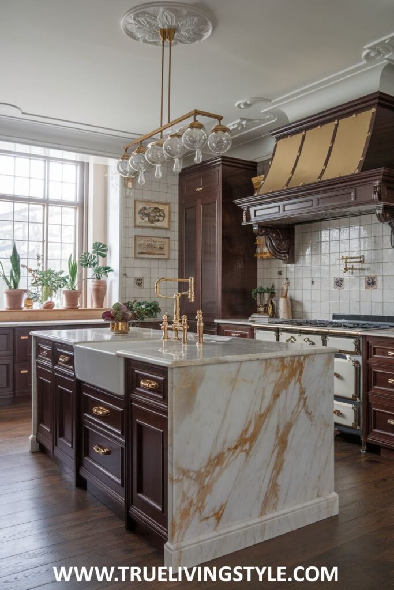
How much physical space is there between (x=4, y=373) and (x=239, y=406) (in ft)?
12.0

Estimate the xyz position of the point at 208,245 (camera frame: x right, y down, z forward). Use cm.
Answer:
(14, -59, 593)

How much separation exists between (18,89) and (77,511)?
3693mm

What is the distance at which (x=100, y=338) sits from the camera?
10.4 ft

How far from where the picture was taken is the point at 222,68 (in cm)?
407

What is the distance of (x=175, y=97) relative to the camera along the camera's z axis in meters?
4.69

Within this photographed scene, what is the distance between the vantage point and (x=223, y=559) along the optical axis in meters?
2.12

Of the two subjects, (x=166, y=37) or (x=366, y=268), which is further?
(x=366, y=268)

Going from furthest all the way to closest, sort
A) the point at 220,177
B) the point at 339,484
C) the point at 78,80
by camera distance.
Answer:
the point at 220,177 > the point at 78,80 > the point at 339,484

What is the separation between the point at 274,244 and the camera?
5262mm

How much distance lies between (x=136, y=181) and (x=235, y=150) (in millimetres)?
1301

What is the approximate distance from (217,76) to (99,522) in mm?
3528

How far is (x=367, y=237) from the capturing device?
4562 millimetres

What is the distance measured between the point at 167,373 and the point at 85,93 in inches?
136

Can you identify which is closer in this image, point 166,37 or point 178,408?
point 178,408

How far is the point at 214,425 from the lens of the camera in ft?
7.13

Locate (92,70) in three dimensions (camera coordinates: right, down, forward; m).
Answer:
(-0.87, -1.87, 4.12)

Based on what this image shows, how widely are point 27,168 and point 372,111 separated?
4.42 metres

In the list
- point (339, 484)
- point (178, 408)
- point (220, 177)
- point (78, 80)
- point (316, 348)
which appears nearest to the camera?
point (178, 408)

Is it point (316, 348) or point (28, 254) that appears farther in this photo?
point (28, 254)

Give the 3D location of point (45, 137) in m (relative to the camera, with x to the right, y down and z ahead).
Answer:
(-1.70, -1.78, 5.60)

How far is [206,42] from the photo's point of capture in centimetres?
364

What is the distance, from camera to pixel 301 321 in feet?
15.2
